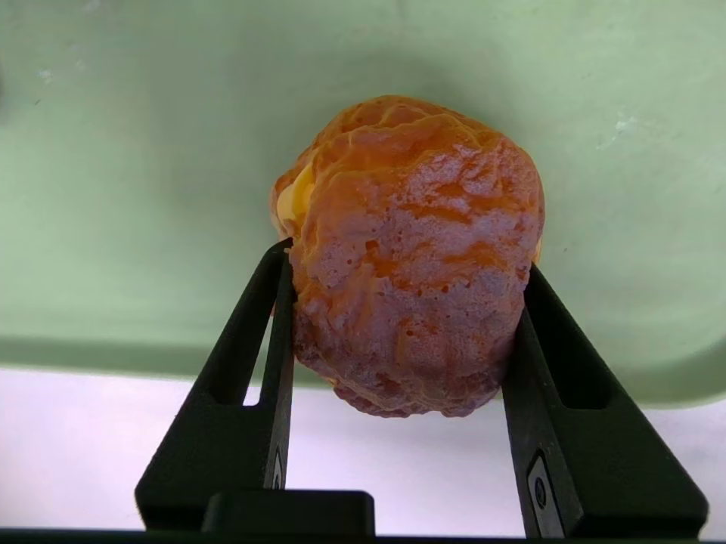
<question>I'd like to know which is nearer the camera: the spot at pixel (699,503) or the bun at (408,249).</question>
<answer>The spot at pixel (699,503).</answer>
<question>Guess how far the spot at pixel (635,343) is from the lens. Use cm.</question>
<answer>15.5 centimeters.</answer>
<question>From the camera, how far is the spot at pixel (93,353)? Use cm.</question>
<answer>19.3 centimeters.</answer>
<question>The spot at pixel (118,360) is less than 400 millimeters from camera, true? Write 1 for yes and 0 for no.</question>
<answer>1</answer>
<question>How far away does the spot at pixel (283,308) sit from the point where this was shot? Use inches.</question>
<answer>4.4 inches.</answer>
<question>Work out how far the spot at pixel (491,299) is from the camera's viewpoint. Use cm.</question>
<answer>10.0 centimeters.</answer>
